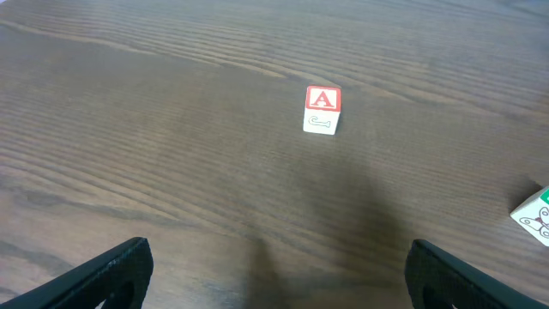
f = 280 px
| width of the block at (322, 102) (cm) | 2.9 |
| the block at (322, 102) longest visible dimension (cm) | 4.1 |
